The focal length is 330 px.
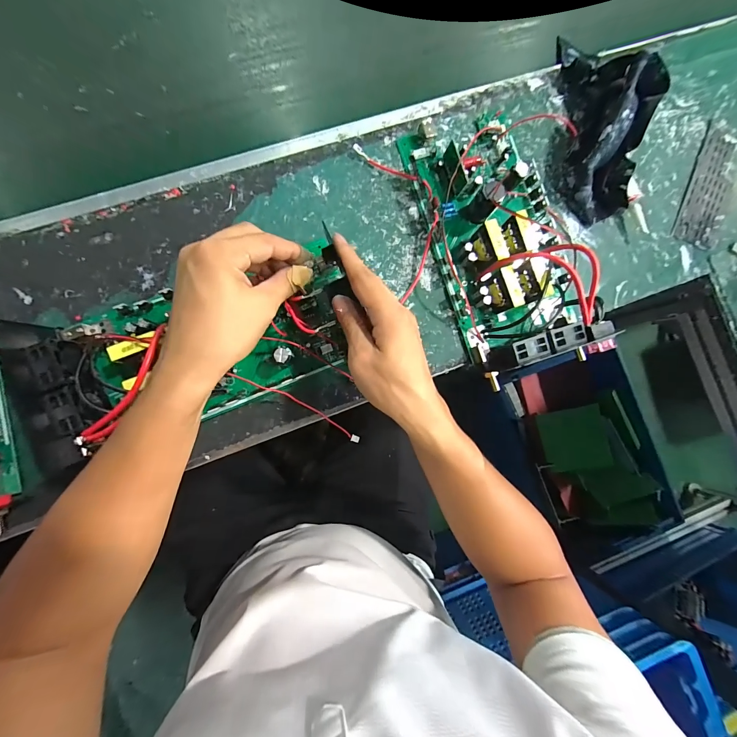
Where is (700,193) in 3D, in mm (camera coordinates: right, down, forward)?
(390, -206, 385)

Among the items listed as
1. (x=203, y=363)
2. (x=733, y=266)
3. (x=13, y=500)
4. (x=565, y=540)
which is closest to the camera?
(x=203, y=363)

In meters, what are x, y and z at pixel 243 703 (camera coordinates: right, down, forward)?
(-0.089, 0.238, 0.233)

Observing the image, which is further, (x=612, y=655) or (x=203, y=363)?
(x=612, y=655)

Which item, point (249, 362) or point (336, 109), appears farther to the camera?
point (336, 109)

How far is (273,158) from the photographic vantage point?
348mm

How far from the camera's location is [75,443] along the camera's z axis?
266 millimetres

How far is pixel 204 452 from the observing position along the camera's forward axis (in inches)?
12.88

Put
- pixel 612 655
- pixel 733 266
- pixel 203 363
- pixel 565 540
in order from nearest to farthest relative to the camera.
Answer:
pixel 203 363
pixel 612 655
pixel 733 266
pixel 565 540

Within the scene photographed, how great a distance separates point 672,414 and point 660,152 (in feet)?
3.854

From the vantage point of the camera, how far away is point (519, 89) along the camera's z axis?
0.375 m

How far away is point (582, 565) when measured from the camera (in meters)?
0.943

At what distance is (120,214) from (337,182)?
223mm

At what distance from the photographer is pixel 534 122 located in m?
0.372

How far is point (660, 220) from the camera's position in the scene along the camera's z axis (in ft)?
1.260

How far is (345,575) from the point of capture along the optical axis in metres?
0.342

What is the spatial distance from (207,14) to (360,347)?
1.361 feet

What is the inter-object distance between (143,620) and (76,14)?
4.425 ft

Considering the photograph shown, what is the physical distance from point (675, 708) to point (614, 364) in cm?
67.5

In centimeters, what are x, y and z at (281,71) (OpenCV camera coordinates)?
(-9.9, -33.5, 37.0)

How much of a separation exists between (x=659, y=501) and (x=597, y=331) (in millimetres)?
870

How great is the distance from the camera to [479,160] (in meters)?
0.361

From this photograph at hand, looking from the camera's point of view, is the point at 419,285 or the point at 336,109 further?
the point at 336,109
